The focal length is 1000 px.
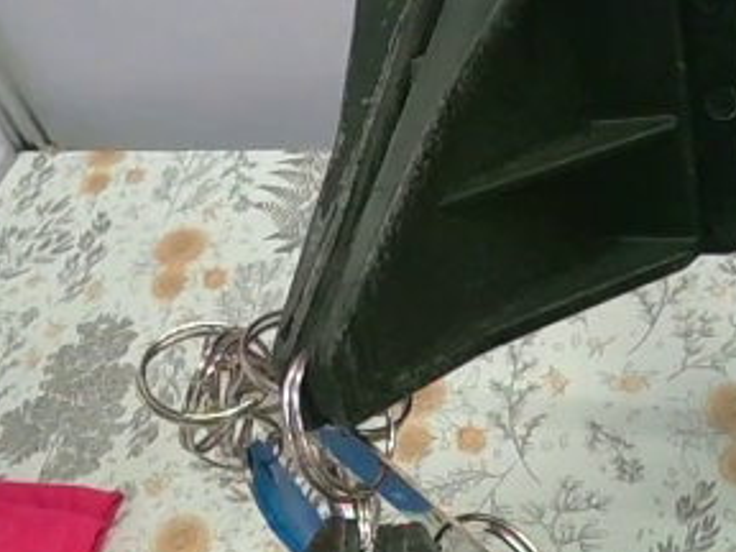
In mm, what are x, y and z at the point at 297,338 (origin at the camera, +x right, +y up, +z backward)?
(-10, -9, -141)

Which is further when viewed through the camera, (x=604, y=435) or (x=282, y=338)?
(x=604, y=435)

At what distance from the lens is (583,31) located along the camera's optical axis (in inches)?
6.84

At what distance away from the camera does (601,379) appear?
632 mm

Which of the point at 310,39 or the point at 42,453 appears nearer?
the point at 42,453

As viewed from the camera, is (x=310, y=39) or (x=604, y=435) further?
(x=310, y=39)

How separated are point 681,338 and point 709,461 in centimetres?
9.6

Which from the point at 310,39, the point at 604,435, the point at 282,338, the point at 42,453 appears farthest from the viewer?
the point at 310,39

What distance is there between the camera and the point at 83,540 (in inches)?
24.41

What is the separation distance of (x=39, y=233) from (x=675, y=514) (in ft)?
1.947

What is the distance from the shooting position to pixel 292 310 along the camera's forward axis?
143 mm

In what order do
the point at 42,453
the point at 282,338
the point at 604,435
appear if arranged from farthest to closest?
1. the point at 42,453
2. the point at 604,435
3. the point at 282,338

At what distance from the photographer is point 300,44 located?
0.862 m

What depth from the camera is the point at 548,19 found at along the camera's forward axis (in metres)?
0.166

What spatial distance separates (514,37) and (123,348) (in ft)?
2.096

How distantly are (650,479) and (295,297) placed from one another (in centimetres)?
47.8

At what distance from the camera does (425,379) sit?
147mm

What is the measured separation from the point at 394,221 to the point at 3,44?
35.57 inches

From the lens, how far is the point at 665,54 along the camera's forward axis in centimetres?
16.8

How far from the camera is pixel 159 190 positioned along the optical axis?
0.882m

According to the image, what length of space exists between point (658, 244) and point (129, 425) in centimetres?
58.1

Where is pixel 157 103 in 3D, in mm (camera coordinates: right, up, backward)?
(-195, 156, -954)

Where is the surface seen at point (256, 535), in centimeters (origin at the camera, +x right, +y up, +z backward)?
(-7.0, -16.3, -61.0)
